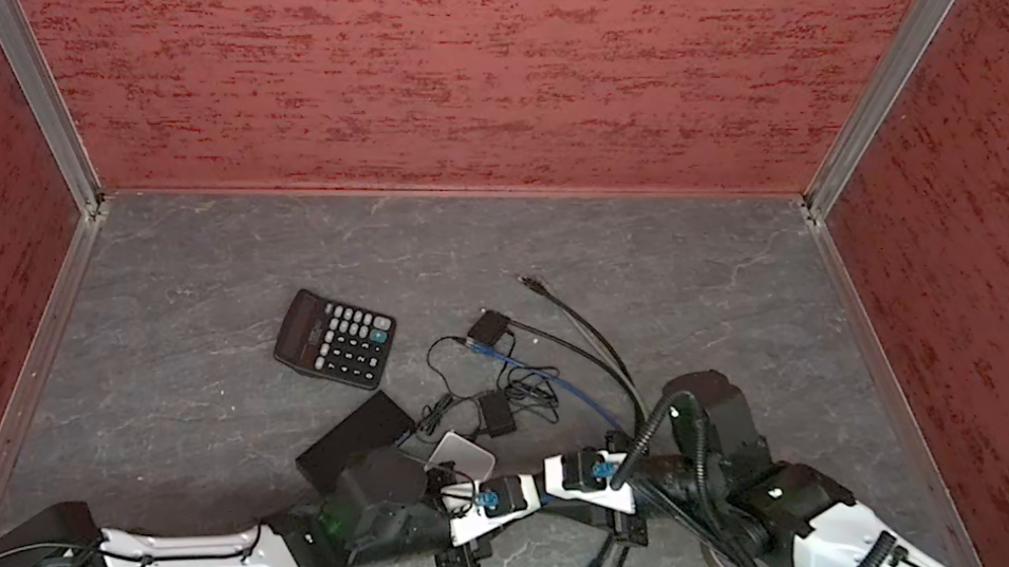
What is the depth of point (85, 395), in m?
1.00
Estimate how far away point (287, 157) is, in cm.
121.7
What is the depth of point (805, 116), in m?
1.16
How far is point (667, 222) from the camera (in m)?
1.22
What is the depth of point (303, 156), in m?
1.22
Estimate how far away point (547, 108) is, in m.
1.14
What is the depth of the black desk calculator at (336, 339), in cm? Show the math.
Physical size: about 15.4 cm
Opposite edges: (282, 322), (391, 356)
Apparent size = sqrt((391 - 282)^2 + (356 - 322)^2) = 114 px
Focal length: about 770 px
Distance from the camera = focal length * physical size / apparent size = 770 * 15.4 / 114 = 104.0 cm
